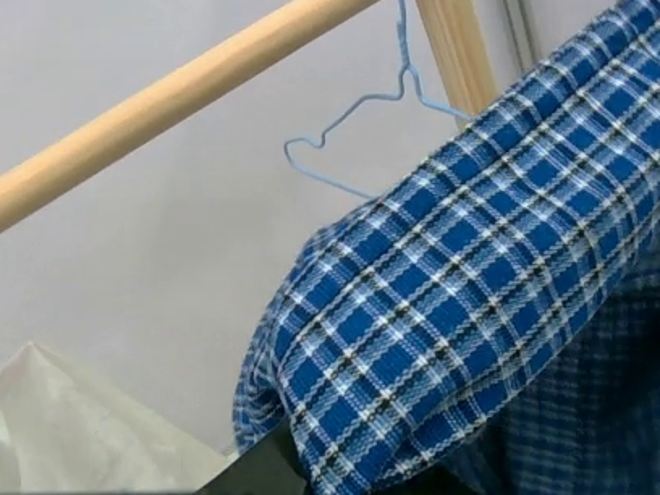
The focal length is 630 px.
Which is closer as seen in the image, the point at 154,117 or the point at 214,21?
the point at 154,117

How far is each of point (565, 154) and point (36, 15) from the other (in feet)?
2.411

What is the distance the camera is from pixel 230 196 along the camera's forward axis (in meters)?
0.849

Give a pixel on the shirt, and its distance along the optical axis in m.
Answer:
[508, 269], 0.086 m

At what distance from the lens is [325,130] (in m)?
0.870

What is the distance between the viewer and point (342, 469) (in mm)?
76

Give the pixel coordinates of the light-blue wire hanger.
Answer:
[372,107]

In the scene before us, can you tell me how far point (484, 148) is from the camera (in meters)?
0.096

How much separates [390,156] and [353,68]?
0.459 feet

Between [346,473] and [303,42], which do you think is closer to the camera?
[346,473]

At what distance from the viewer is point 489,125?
98 mm

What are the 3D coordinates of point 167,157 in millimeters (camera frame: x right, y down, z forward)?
(-201, -110, 794)

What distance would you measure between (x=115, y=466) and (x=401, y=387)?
1.830 feet

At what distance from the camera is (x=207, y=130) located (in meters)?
0.805

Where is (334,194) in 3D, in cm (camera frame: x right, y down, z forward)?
(0.6, -7.4, 91.6)

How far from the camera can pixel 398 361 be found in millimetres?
79

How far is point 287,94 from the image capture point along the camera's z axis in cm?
83.4

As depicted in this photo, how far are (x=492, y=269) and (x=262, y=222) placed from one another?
80.7 centimetres

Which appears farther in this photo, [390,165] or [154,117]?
[390,165]
